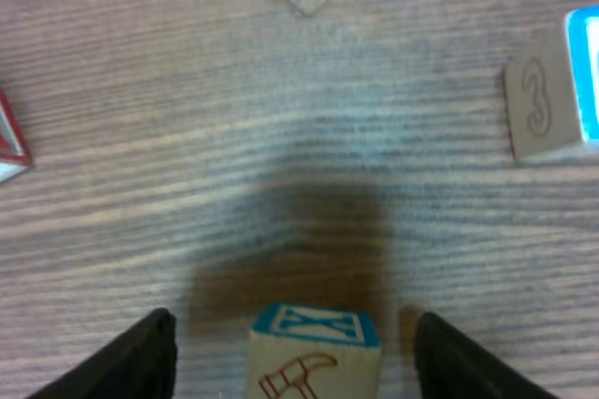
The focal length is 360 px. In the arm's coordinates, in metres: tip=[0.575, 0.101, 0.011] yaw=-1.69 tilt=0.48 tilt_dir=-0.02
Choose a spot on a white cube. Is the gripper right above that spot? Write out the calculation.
White cube: pixel (585, 77)
Spot straight below the gripper: (303, 329)
Gap right in the picture: about 0.062 m
Gap up in the picture: about 0.061 m
Picture right, in the arm's axes = (cos(yaw), sin(yaw)) = (cos(-1.69), sin(-1.69)) = (-0.119, -0.993)
Picture up, in the arm's axes = (-sin(yaw), cos(yaw)) = (0.993, -0.119)
Move = gap right * picture right + gap up * picture up = 0.062 * (-0.119, -0.993) + 0.061 * (0.993, -0.119) = (0.053, -0.069) m
Goal = tip + move = (0.575, 0.101) + (0.053, -0.069) = (0.628, 0.032) m
Length of the move = sqrt(0.053^2 + (-0.069)^2) = 0.087 m
Lined up (within 0.02 m)? 0.087 >= 0.02, so no
